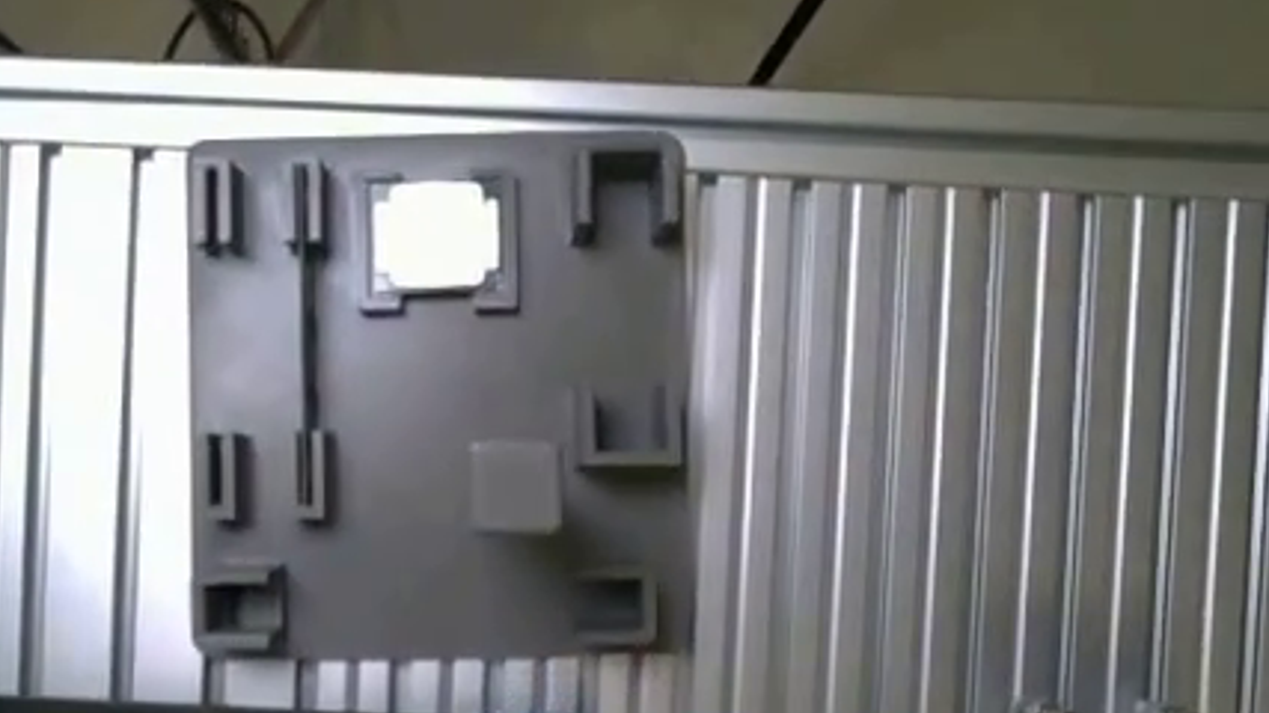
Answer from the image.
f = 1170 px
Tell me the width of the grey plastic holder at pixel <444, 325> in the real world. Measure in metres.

My estimate is 0.201 m.

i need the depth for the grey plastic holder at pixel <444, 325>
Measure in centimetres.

Approximately 48.5 cm.

